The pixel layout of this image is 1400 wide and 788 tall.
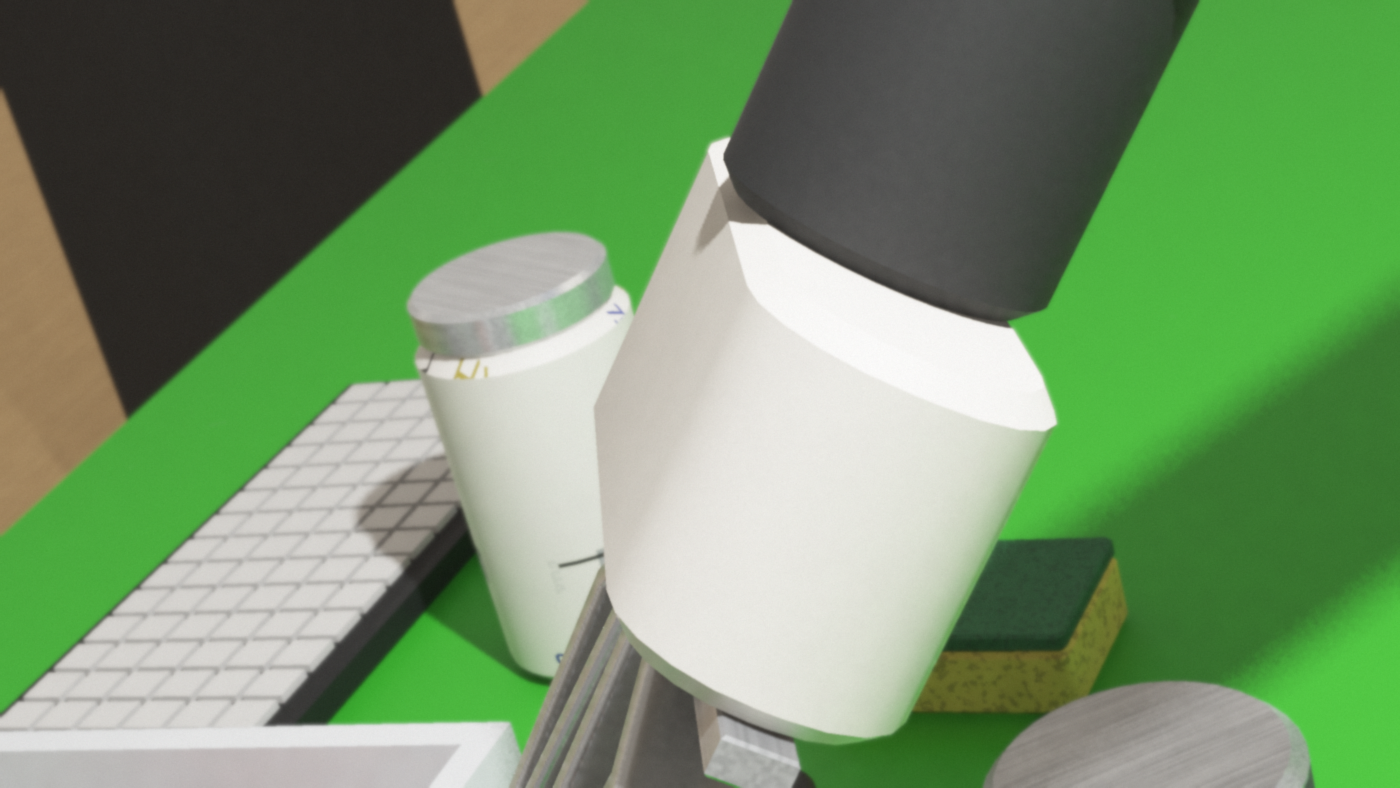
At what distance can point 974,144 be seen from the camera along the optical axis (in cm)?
32.5

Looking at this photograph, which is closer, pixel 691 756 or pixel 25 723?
pixel 691 756

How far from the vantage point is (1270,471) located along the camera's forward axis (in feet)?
2.821

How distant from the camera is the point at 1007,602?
76.7 centimetres

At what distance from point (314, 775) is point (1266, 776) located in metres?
0.255

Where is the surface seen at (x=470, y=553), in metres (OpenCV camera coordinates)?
(-0.085, 0.059, 0.953)

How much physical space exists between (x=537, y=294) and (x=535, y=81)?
2.499ft

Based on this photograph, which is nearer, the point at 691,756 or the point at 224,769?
the point at 691,756

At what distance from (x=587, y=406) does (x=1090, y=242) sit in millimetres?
350

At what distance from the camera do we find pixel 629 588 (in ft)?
1.053

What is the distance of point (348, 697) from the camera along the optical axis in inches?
34.51

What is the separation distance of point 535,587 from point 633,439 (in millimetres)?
483

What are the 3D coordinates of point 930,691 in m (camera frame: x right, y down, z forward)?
(0.069, 0.089, 0.770)

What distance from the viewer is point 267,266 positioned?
8.058ft

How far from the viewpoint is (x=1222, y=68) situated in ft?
4.076

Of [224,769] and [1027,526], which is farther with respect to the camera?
[1027,526]

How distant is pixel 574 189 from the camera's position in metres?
1.329
